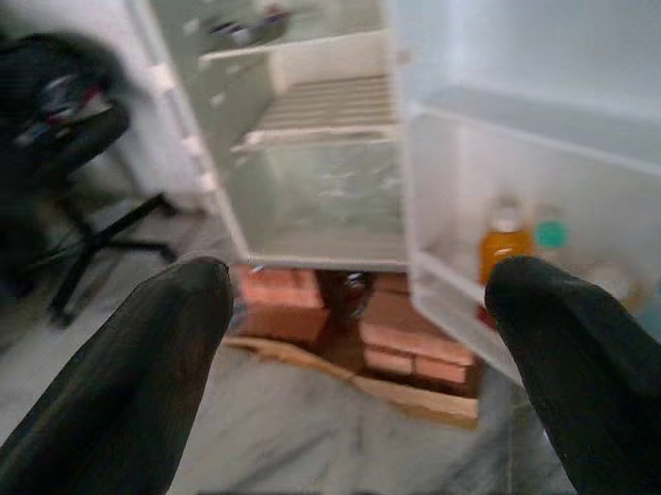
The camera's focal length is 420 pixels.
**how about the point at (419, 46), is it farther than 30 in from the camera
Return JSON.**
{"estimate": false}

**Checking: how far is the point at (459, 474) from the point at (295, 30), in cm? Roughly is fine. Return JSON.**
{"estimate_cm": 82}

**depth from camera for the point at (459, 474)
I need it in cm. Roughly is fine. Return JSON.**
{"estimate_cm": 74}

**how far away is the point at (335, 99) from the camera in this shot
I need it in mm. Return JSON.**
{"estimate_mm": 842}

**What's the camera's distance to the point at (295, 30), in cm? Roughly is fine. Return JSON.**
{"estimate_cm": 69}

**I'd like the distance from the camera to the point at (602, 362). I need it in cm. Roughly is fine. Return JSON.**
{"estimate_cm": 6}

